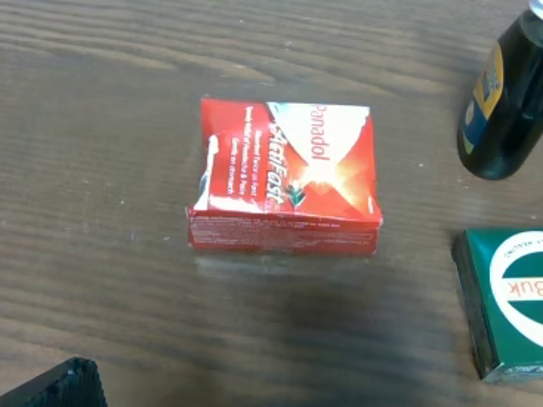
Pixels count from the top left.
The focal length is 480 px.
distance camera point (14, 244)
Use inches. -> 9.2 inches.
Measured from the camera, is point (68, 321) farther than point (80, 175)? -> Nope.
Which one is farther, camera-wise: point (446, 11) or point (3, 381)? -> Point (446, 11).
